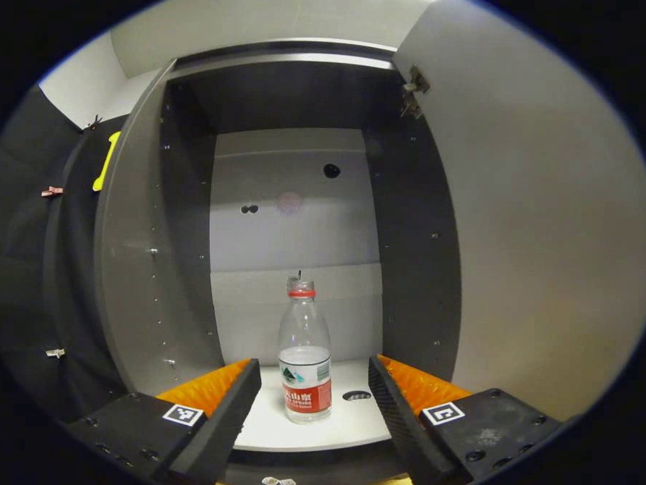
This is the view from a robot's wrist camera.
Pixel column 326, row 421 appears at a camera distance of 9.4 inches.
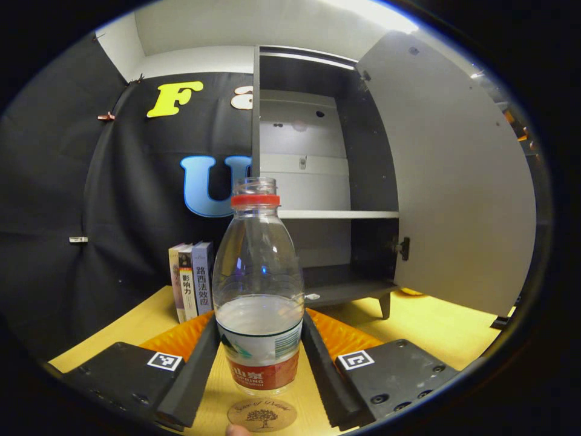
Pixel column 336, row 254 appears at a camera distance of 27.6 inches.
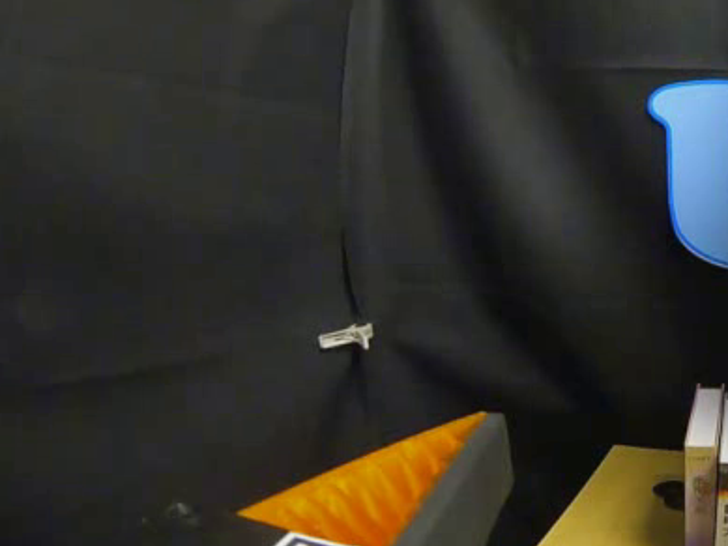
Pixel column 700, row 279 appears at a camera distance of 30.9 inches.
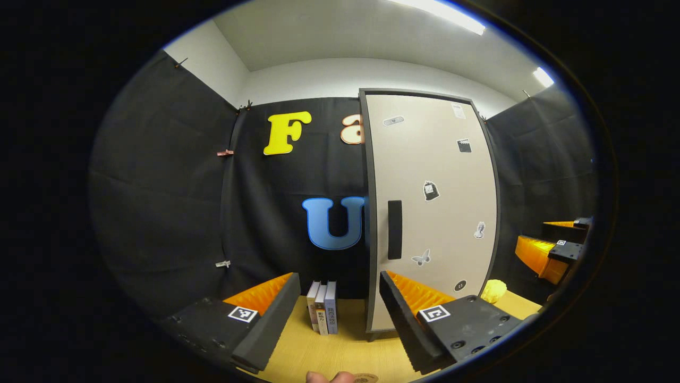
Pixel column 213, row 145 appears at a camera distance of 29.0 inches.
